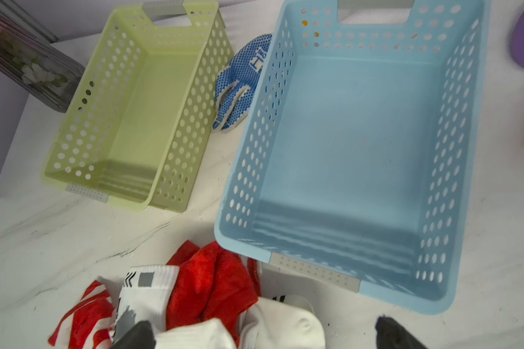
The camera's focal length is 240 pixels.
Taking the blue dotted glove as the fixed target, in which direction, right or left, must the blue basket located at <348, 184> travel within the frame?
left
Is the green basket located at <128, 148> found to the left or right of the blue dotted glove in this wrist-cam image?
left
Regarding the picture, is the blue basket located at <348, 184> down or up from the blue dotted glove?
down
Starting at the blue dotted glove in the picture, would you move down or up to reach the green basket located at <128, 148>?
down
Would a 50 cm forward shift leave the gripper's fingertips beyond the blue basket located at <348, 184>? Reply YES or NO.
YES
